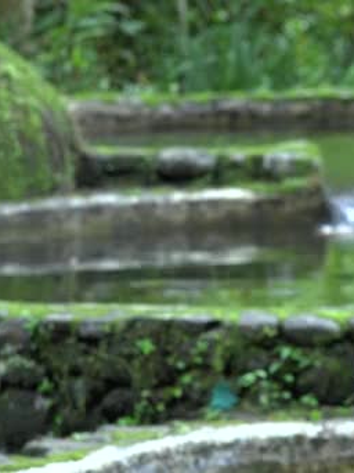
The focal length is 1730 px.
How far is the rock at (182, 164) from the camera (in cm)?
982.8
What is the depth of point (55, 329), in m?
5.730
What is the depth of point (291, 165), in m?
9.836
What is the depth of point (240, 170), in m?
9.875
